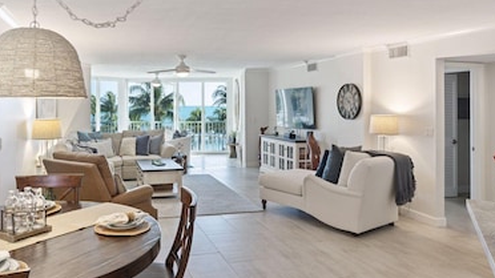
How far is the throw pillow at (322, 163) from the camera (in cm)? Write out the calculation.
Edge pixels: (326, 149), (318, 177)
Physical span ≈ 38.4 cm
Apparent span = √((326 − 318)² + (177 − 149)²) = 29 px
Focal length ≈ 410 px
Distance from the camera = focal length × physical span ÷ apparent span = 410 × 38.4 ÷ 29 = 542.9 cm
